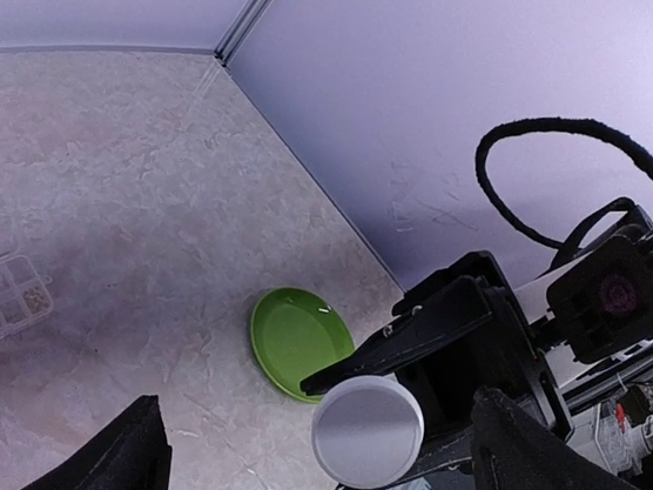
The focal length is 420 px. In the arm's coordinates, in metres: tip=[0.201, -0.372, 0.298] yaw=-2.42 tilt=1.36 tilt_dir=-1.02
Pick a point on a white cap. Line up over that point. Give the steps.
White cap: at (368, 422)
Where the gripper would land: (314, 419)
Gap right in the image ≈ 0.011 m
Gap up in the image ≈ -0.001 m
Image right, in the arm's axes = (cos(yaw), sin(yaw)) = (cos(-2.42), sin(-2.42)) = (-0.751, -0.661)
Image up, in the arm's axes = (-sin(yaw), cos(yaw)) = (0.661, -0.751)
Move = gap right * image right + gap up * image up = 0.011 * (-0.751, -0.661) + (-0.001) * (0.661, -0.751) = (-0.009, -0.007) m
Goal = tip + move = (0.201, -0.372) + (-0.009, -0.007) = (0.192, -0.379) m
Distance to move = sqrt((-0.009)^2 + (-0.007)^2) = 0.011 m
Lined up already (within 0.02 m)? 0.011 < 0.02, so yes
